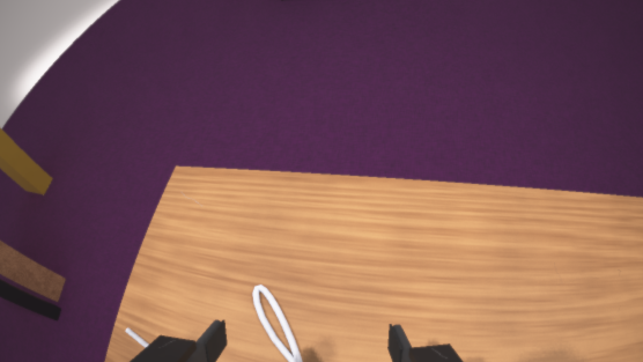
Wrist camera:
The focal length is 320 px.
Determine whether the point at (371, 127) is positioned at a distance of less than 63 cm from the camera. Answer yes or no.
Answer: No
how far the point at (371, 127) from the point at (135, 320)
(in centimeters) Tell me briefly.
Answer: A string stretched from the point at (371, 127) to the point at (135, 320) would measure 129 cm.
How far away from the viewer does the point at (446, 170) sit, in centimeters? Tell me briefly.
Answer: The point at (446, 170) lies at roughly 119 cm from the camera.
